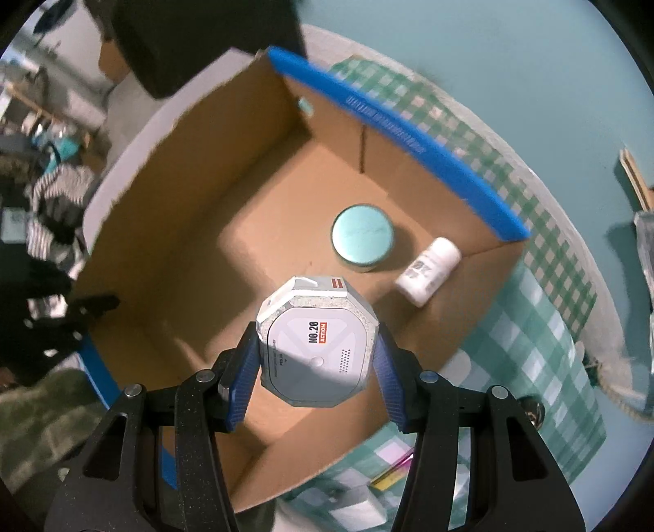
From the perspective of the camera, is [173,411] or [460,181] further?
[460,181]

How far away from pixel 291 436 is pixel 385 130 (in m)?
0.260

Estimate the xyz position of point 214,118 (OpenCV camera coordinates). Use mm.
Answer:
(-80, -115, 162)

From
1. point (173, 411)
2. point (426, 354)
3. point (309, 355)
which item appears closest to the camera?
point (173, 411)

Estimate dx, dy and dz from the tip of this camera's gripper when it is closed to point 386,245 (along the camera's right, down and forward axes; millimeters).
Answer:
(45, -49, 33)

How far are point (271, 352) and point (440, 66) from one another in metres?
0.743

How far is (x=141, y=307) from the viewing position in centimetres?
24.3

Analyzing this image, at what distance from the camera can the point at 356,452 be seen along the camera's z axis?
0.676 ft

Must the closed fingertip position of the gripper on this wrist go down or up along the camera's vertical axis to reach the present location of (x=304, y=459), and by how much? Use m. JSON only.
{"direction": "down", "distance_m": 0.094}

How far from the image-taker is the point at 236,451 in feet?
0.662

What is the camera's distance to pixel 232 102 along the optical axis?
162mm

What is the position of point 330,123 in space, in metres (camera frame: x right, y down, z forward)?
(0.012, -0.118, 0.188)

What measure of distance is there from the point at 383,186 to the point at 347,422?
19.7 cm

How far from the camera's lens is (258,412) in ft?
0.727

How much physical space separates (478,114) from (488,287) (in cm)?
65.9

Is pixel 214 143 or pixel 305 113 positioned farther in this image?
pixel 305 113

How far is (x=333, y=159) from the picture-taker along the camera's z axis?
0.781 ft

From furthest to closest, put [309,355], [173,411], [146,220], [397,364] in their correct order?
[146,220], [309,355], [397,364], [173,411]

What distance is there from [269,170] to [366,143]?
0.112m

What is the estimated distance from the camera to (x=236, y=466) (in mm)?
183

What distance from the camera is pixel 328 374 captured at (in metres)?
0.105

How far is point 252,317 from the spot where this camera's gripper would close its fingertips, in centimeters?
12.1

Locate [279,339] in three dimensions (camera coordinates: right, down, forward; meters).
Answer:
(-0.016, 0.031, 0.103)

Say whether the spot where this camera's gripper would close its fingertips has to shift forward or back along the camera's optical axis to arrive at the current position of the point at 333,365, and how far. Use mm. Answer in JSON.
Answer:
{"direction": "back", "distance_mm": 24}

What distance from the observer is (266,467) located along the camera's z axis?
16.1 cm

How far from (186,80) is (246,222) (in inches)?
27.74

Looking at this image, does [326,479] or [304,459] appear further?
[326,479]
